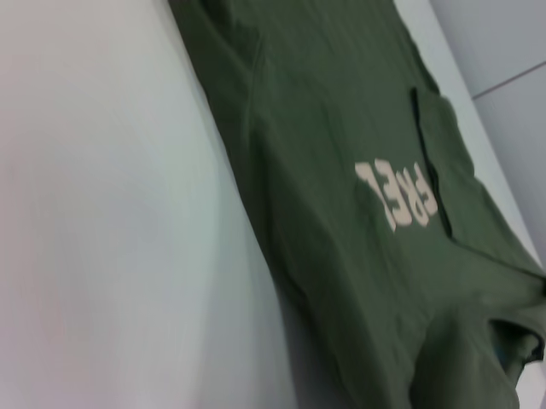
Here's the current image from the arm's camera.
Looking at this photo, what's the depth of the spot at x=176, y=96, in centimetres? About 24.7 cm from the camera.
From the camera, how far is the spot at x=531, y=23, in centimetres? Approximately 86.2 cm.
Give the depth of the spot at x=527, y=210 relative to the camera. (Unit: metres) It's 0.887 m away.
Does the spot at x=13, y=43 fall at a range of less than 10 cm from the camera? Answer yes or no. No
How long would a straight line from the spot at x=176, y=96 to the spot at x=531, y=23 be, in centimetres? About 82.0 cm.
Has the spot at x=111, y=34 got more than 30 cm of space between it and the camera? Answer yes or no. No
